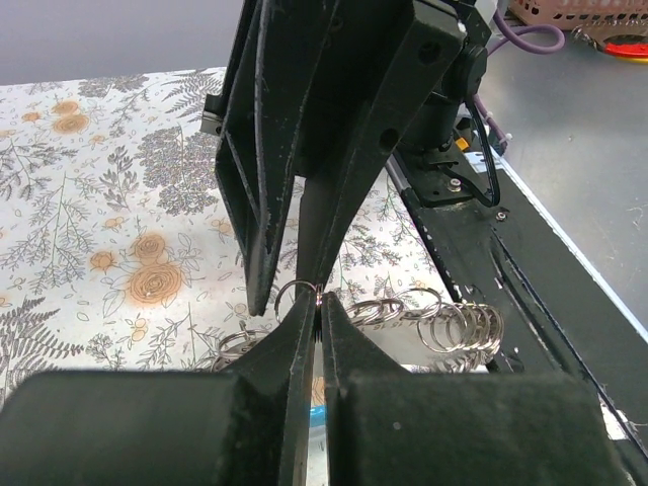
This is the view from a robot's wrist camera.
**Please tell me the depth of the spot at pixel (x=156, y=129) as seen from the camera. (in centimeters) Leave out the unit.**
46.1

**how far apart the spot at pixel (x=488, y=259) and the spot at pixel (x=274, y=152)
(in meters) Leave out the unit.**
0.264

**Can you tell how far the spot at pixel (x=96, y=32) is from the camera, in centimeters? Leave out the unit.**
54.0

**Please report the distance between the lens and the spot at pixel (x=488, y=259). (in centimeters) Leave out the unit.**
34.2

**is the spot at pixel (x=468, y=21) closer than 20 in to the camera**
Yes.

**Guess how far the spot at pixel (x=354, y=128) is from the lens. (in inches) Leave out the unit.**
5.6

